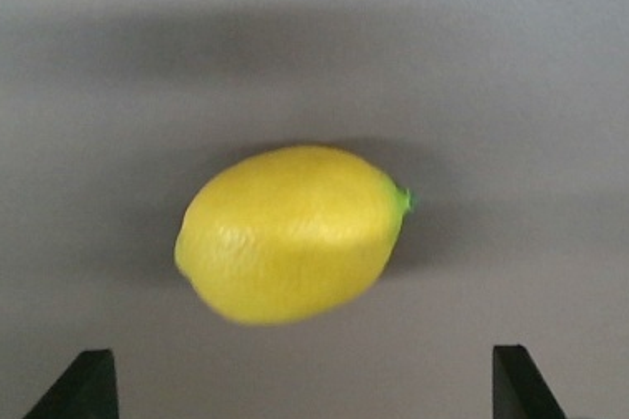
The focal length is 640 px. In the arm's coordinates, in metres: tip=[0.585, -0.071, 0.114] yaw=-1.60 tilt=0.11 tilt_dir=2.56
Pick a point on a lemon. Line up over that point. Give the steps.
Lemon: at (290, 232)
Spot straight below the gripper: (325, 257)
Gap right in the picture ≈ -0.011 m
Gap up in the picture ≈ 0.010 m
Picture right, in the arm's axes = (cos(yaw), sin(yaw)) = (cos(-1.60), sin(-1.60)) = (-0.029, -1.000)
Picture up, in the arm's axes = (-sin(yaw), cos(yaw)) = (1.000, -0.029)
Move = gap right · picture right + gap up · picture up = -0.011 · (-0.029, -1.000) + 0.010 · (1.000, -0.029) = (0.010, 0.011) m
New position = tip + move = (0.585, -0.071) + (0.010, 0.011) = (0.595, -0.060) m
Length of the move = √(0.010² + 0.011²) = 0.015 m
Lined up to begin with (within 0.02 m)? 0.015 < 0.02, so yes
